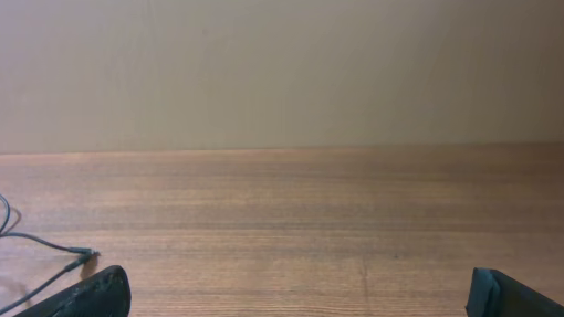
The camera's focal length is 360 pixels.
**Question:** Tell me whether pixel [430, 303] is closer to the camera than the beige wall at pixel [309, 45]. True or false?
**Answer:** True.

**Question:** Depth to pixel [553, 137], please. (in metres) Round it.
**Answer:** It's roughly 0.61m from the lens.

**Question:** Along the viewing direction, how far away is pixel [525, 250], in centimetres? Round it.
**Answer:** Its depth is about 37cm.

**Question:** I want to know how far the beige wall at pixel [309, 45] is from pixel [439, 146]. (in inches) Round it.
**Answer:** Estimated: 11in.

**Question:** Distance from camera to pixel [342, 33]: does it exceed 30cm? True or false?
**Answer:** True.

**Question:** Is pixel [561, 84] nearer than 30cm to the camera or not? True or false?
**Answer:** False.

